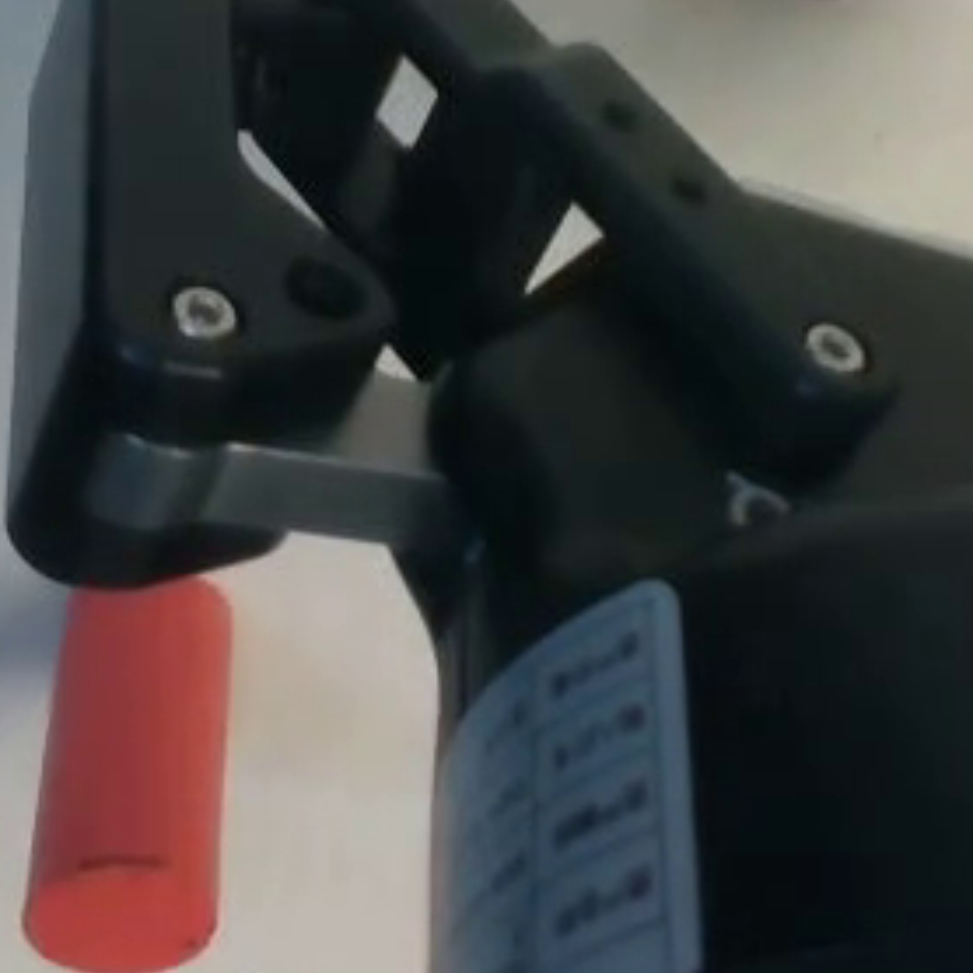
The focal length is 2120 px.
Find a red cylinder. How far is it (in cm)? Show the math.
Pixel: (120, 901)
Edges: (44, 770), (223, 781)
Apparent size = √((223 - 44)² + (781 - 770)²) = 179 px
Real size ≈ 2.8 cm
Distance = focal length × real size / apparent size = 2120 × 2.8 / 179 = 33.2 cm
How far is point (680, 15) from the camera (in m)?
0.297
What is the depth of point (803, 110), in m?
0.308
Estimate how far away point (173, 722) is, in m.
0.339
